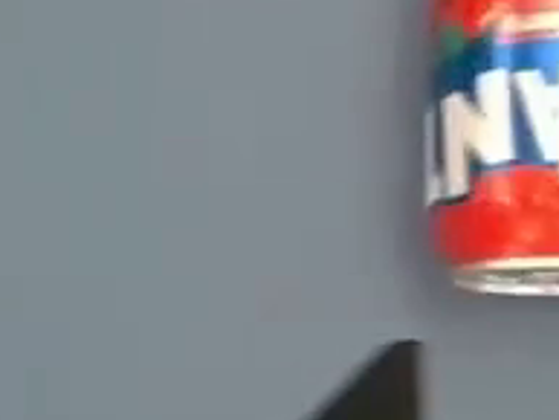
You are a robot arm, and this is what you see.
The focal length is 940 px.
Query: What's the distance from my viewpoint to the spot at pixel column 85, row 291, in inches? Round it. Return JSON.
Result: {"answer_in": 11}
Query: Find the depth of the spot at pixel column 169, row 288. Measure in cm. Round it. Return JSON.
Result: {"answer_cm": 28}
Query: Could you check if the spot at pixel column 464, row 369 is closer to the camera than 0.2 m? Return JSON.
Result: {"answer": false}
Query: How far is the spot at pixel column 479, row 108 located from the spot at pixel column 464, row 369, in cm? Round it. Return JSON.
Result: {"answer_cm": 8}
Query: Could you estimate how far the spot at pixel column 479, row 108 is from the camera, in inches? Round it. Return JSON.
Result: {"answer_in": 9}
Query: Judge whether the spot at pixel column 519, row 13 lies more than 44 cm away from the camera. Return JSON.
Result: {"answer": false}
